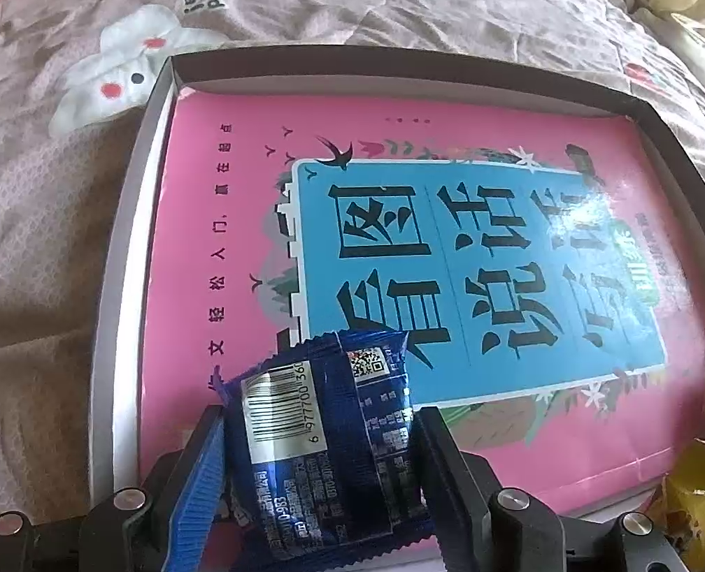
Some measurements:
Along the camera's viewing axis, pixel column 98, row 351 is 10.9 cm out.
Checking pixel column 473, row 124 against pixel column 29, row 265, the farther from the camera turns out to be pixel column 473, row 124.
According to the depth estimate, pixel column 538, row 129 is 22.7 cm from the camera.
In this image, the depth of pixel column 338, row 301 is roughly 15.9 cm.
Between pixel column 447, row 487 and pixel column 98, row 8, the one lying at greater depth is pixel column 98, row 8.
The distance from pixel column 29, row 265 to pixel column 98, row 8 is 26.7 cm.
